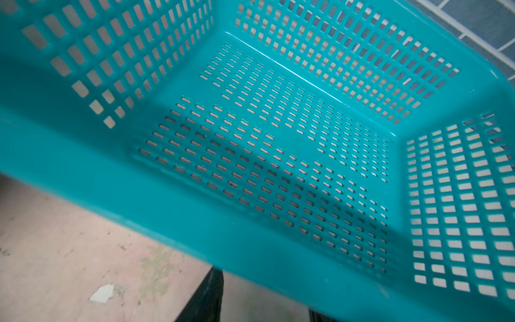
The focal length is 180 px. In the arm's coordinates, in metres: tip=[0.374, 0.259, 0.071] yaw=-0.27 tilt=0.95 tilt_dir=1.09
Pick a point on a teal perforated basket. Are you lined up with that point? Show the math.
Teal perforated basket: at (295, 138)
Spot straight below the gripper: (247, 270)
Gap right in the picture ≈ 0.047 m
Gap up in the picture ≈ 0.110 m
Picture right, in the arm's axes = (cos(yaw), sin(yaw)) = (cos(-0.27), sin(-0.27)) = (0.964, -0.267)
Picture up, in the arm's axes = (-sin(yaw), cos(yaw)) = (0.267, 0.964)
Move = gap right · picture right + gap up · picture up = 0.047 · (0.964, -0.267) + 0.110 · (0.267, 0.964) = (0.075, 0.093) m
New position = tip + move = (0.374, 0.259) + (0.075, 0.093) = (0.449, 0.352) m
Distance to move = √(0.075² + 0.093²) = 0.119 m
Lined up (within 0.02 m)? 0.119 ≥ 0.02, so no
